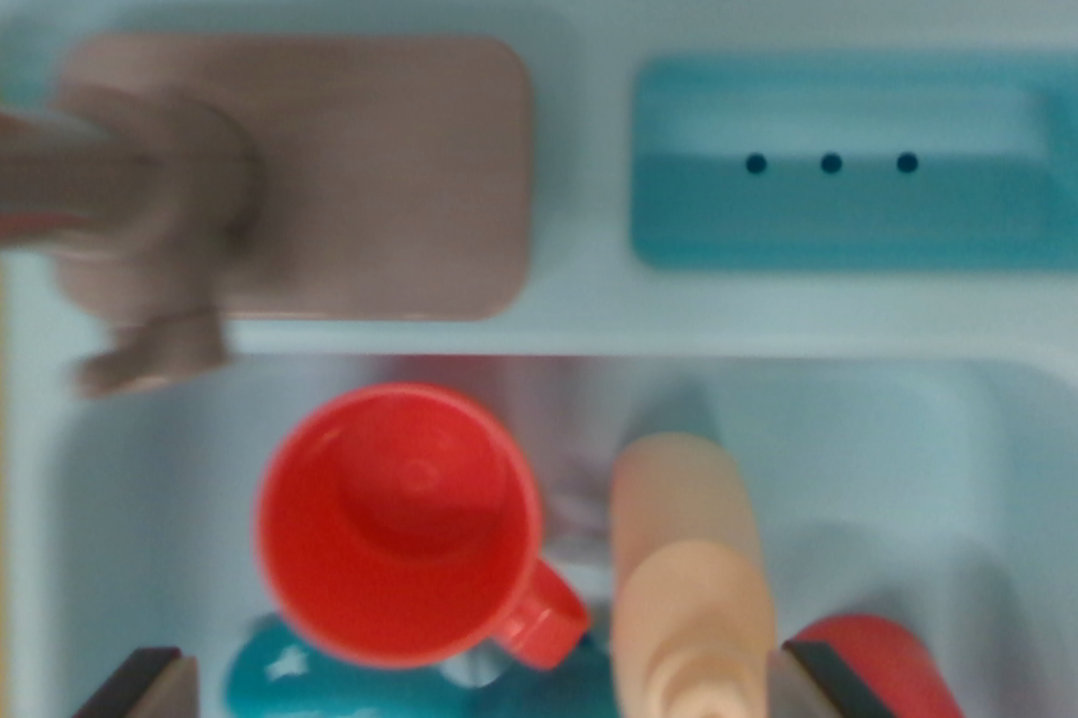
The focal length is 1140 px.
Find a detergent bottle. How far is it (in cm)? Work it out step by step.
Pixel: (688, 576)
Opposite edges: (615, 575), (765, 575)
Size in pixels = 765 - 615 = 150 px
True size ~ 2.8 cm
Depth = focal length * true size / size in pixels = 1140 * 2.8 / 150 = 21.3 cm
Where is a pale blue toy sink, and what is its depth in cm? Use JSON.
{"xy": [930, 456], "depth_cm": 27.1}
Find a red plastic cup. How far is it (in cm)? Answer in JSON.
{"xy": [400, 522], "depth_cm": 27.4}
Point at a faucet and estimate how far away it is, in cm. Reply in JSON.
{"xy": [10, 175], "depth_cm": 12.2}
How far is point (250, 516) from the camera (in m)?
0.278
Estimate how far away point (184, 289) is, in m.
0.165
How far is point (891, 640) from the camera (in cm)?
26.5
